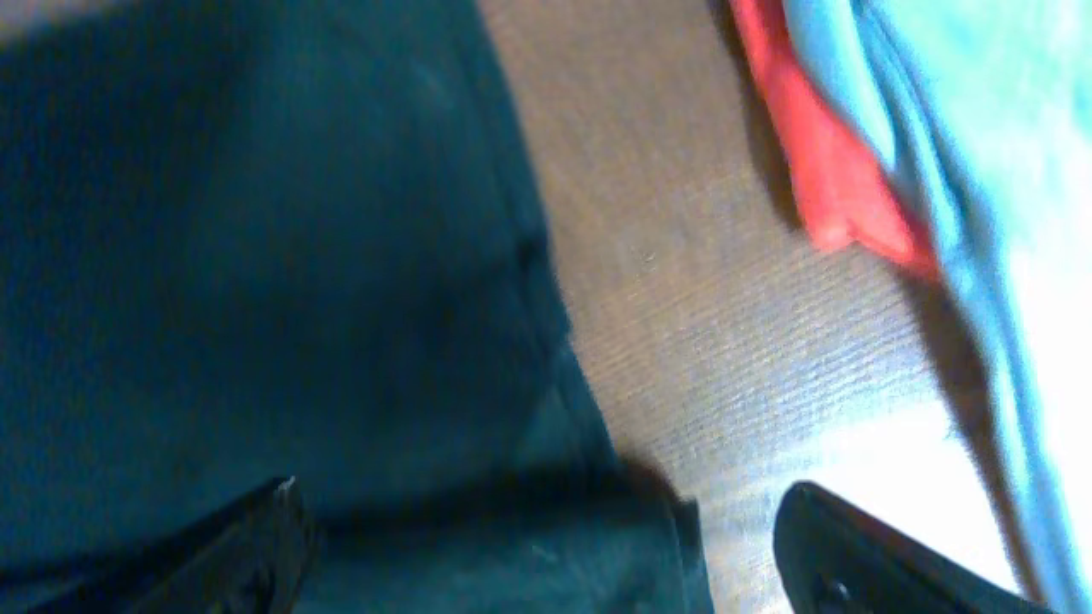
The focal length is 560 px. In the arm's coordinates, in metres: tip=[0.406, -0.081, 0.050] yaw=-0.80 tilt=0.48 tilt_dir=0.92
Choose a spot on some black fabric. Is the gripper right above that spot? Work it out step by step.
Black fabric: pixel (282, 312)
Going straight down, the gripper lands at: (559, 435)
Gap right in the picture ≈ -0.084 m
Gap up in the picture ≈ 0.036 m
Picture right, in the arm's axes = (cos(yaw), sin(yaw)) = (cos(-0.80), sin(-0.80)) = (0.697, -0.717)
Picture up, in the arm's axes = (-sin(yaw), cos(yaw)) = (0.717, 0.697)
Move = gap right * picture right + gap up * picture up = -0.084 * (0.697, -0.717) + 0.036 * (0.717, 0.697) = (-0.033, 0.085) m
Target = tip + move = (0.406, -0.081) + (-0.033, 0.085) = (0.373, 0.004) m
Length of the move = sqrt((-0.033)^2 + 0.085^2) = 0.091 m
Lined up (within 0.02 m)? 0.091 >= 0.02, so no
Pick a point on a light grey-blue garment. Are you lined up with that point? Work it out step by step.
Light grey-blue garment: pixel (958, 77)
Going straight down, the gripper lands at: (559, 435)
Gap right in the picture ≈ 0.097 m
Gap up in the picture ≈ 0.093 m
Picture right, in the arm's axes = (cos(yaw), sin(yaw)) = (cos(-0.80), sin(-0.80)) = (0.697, -0.717)
Picture up, in the arm's axes = (-sin(yaw), cos(yaw)) = (0.717, 0.697)
Move = gap right * picture right + gap up * picture up = 0.097 * (0.697, -0.717) + 0.093 * (0.717, 0.697) = (0.134, -0.005) m
Target = tip + move = (0.406, -0.081) + (0.134, -0.005) = (0.540, -0.086) m
Length of the move = sqrt(0.134^2 + (-0.005)^2) = 0.134 m
Lined up (within 0.02 m)? 0.134 >= 0.02, so no
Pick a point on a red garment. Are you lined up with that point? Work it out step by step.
Red garment: pixel (847, 203)
Going straight down, the gripper lands at: (559, 435)
Gap right in the picture ≈ 0.077 m
Gap up in the picture ≈ 0.065 m
Picture right, in the arm's axes = (cos(yaw), sin(yaw)) = (cos(-0.80), sin(-0.80)) = (0.697, -0.717)
Picture up, in the arm's axes = (-sin(yaw), cos(yaw)) = (0.717, 0.697)
Move = gap right * picture right + gap up * picture up = 0.077 * (0.697, -0.717) + 0.065 * (0.717, 0.697) = (0.100, -0.010) m
Target = tip + move = (0.406, -0.081) + (0.100, -0.010) = (0.506, -0.091) m
Length of the move = sqrt(0.100^2 + (-0.010)^2) = 0.100 m
Lined up (within 0.02 m)? 0.100 >= 0.02, so no
